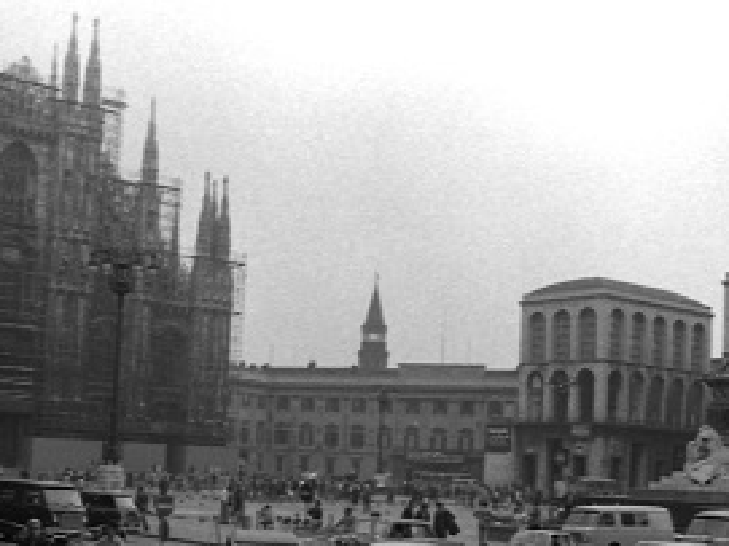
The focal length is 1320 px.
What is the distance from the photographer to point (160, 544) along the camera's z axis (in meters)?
37.2

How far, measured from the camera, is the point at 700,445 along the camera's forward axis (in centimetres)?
5599

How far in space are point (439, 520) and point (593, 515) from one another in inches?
181

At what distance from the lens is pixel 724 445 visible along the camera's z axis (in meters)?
54.7

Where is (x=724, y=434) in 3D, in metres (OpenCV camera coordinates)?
(14.99, 6.73, 55.05)

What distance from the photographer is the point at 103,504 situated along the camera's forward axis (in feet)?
124

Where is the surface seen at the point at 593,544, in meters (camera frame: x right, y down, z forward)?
(5.97, 7.10, 34.38)

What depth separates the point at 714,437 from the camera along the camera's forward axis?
55069 mm

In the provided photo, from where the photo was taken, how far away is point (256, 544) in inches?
739

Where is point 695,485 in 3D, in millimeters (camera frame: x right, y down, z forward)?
(13755, 8849, 54925)

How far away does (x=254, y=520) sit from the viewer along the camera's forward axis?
153 feet

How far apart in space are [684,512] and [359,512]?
53.3 feet

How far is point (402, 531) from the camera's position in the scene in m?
29.6

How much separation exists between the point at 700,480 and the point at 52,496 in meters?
30.2

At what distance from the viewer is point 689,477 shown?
183ft
